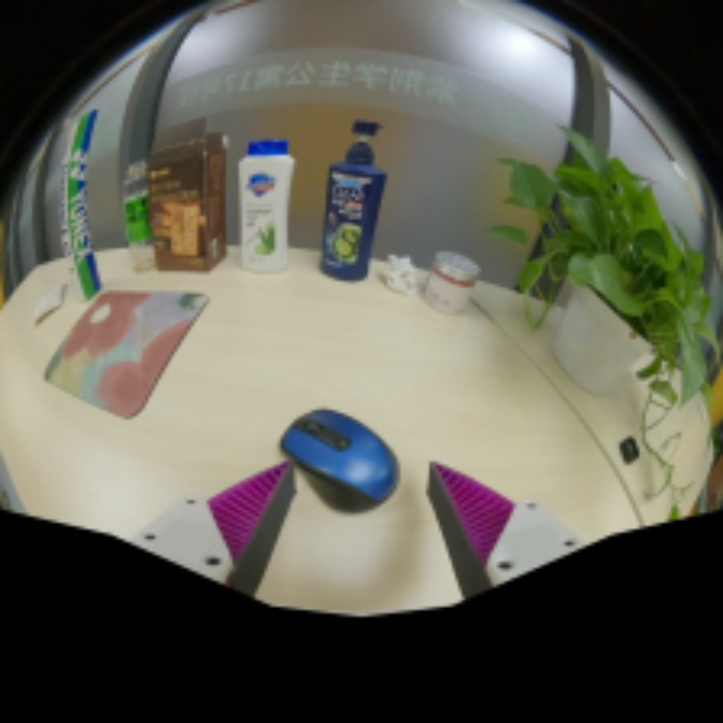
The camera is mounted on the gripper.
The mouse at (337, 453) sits 19 cm from the camera.
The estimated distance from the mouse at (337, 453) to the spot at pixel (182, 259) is 40 cm.
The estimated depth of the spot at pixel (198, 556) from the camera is 6 cm.
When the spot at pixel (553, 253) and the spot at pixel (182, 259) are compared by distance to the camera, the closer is the spot at pixel (553, 253).
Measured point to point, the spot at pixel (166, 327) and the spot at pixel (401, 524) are 33 cm apart.
